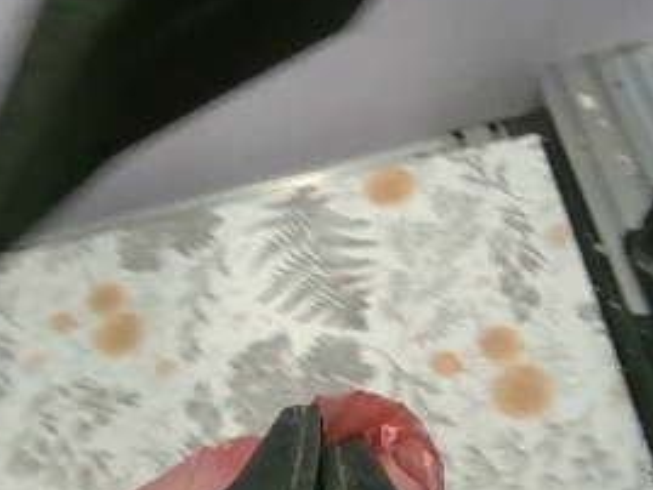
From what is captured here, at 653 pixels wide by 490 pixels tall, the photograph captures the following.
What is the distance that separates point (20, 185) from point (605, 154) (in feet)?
2.16

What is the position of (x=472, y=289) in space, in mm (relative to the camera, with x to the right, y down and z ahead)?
(104, 33, 678)

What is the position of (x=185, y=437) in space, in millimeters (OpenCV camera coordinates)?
(-97, 133, 647)

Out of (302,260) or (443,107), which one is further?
(443,107)

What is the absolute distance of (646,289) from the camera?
643 millimetres

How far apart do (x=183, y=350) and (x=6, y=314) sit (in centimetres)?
16.5

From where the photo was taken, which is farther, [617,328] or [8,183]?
[617,328]

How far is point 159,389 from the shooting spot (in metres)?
0.68

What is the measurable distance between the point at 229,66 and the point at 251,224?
24.13 inches

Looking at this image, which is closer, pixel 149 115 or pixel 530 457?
pixel 149 115

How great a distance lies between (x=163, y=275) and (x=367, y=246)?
0.16 meters

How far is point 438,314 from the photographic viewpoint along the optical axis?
0.67 meters

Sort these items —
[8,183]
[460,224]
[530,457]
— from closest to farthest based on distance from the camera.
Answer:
[8,183]
[530,457]
[460,224]

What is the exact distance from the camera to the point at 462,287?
682 millimetres

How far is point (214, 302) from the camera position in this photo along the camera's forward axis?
0.72 metres

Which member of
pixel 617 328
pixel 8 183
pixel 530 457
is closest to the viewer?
pixel 8 183

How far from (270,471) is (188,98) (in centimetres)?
6.7

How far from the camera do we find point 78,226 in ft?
2.70

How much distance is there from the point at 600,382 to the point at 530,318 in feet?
0.22

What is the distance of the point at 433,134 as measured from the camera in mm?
829

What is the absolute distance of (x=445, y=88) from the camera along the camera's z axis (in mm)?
798

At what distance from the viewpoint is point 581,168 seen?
73.3cm

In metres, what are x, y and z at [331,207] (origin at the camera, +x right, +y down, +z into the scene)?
(0.004, -0.029, 0.760)
